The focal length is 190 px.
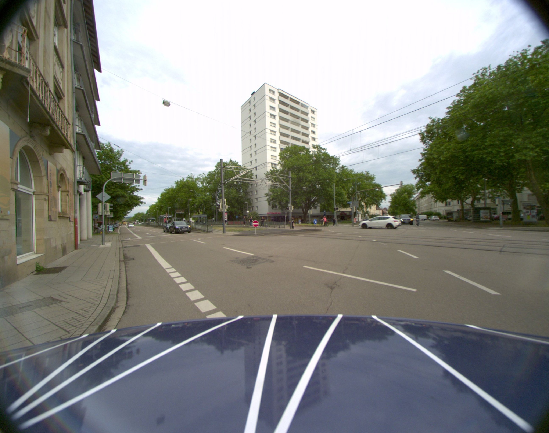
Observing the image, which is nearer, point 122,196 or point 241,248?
point 241,248

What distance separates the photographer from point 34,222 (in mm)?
6587

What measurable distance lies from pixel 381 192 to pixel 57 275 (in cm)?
6942

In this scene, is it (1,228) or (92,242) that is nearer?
(1,228)

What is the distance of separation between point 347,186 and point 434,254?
47.4 m

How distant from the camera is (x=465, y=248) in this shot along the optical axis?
8.57 m

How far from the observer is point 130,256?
393 inches

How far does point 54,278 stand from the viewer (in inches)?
233

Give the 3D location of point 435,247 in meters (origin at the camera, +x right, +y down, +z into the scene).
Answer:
(7.48, 1.34, 9.02)

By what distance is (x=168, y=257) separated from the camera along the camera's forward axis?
948 centimetres

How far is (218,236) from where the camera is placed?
18.2 m

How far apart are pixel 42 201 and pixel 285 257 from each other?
8.96 m

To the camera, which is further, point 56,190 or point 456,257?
point 56,190

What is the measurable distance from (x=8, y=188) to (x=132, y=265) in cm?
447

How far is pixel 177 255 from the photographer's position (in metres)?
9.91

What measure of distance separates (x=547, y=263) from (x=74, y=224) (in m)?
20.0

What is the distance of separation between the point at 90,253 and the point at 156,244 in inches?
165

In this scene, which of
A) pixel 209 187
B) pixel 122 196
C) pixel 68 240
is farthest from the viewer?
pixel 209 187

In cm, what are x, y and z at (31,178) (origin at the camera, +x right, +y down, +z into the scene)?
(-817, -135, 646)

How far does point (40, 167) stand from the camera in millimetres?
6616

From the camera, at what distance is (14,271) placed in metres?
4.93

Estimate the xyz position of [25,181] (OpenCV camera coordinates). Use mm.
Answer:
(-8217, -1208, 6337)

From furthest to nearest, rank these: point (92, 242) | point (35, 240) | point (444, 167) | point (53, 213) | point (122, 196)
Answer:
1. point (122, 196)
2. point (444, 167)
3. point (92, 242)
4. point (53, 213)
5. point (35, 240)
